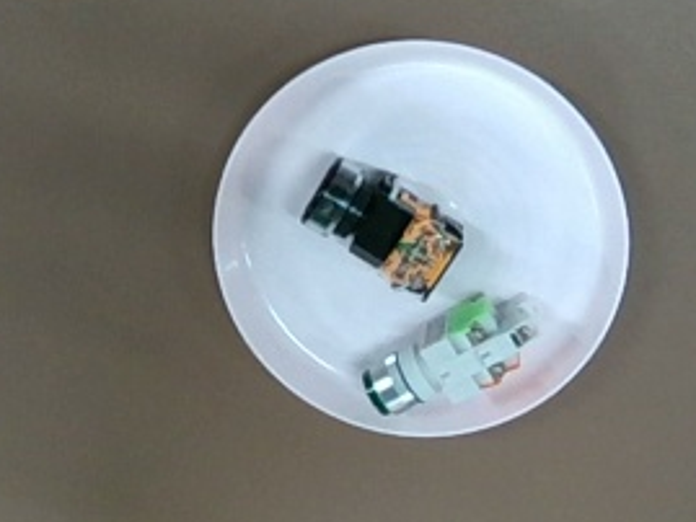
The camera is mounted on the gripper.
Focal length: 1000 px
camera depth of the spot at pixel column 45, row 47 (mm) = 457
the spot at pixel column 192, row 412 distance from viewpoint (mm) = 506
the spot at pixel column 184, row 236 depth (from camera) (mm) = 476
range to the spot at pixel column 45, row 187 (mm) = 479
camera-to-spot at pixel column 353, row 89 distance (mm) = 433
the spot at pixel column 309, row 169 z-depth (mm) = 450
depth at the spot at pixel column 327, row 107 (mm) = 437
